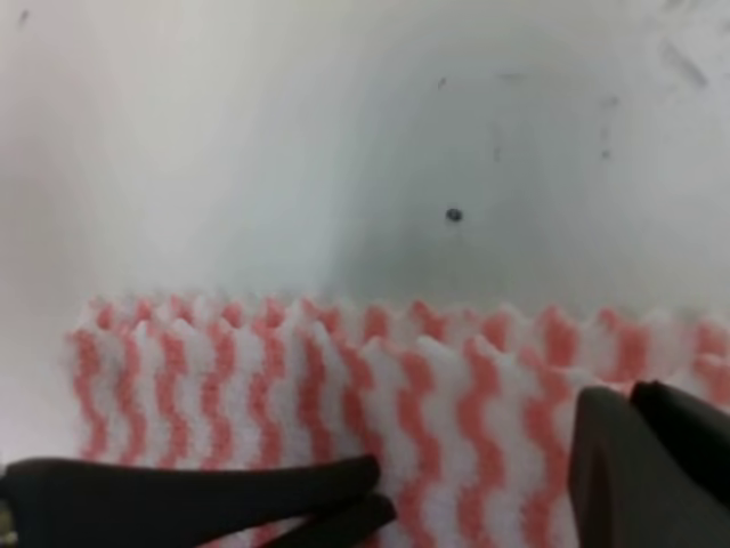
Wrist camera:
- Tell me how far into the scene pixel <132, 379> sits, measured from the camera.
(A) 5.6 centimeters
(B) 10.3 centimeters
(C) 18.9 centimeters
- C
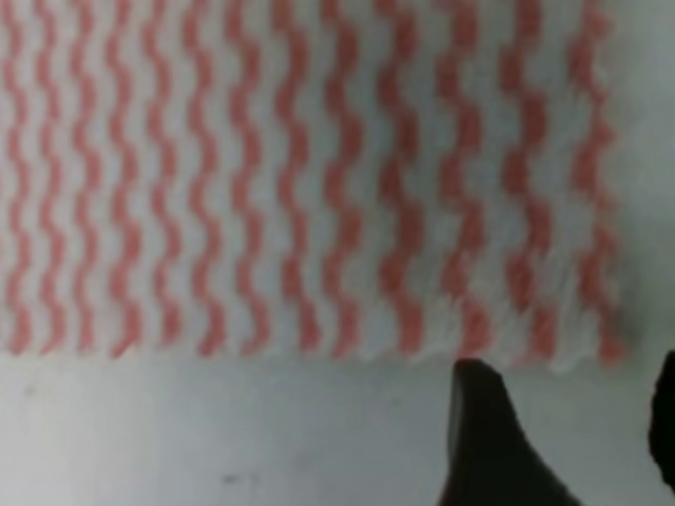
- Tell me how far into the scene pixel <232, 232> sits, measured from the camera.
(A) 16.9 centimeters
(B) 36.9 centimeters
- A
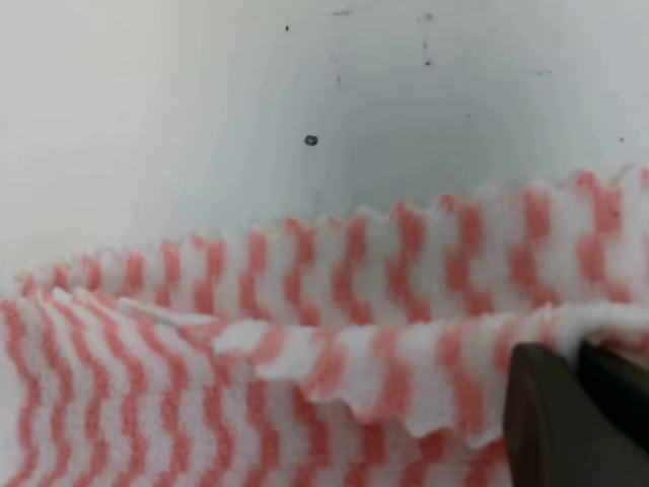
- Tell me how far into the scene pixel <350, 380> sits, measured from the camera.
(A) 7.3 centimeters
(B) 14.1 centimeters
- B
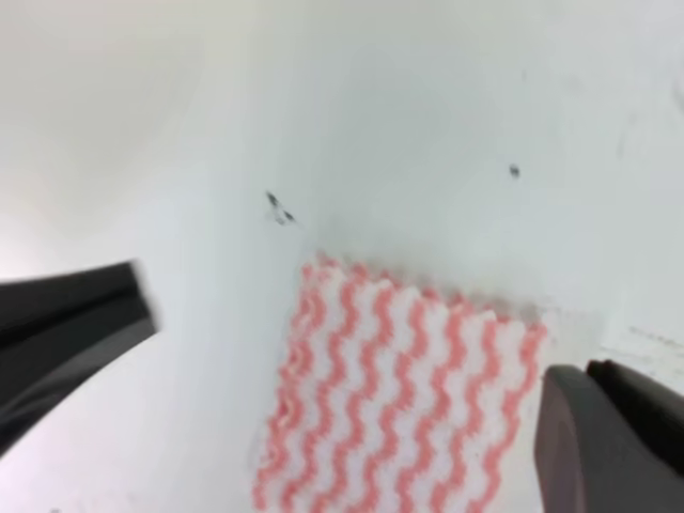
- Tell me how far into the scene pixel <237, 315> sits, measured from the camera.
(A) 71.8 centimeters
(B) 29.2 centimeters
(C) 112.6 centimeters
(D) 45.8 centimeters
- B
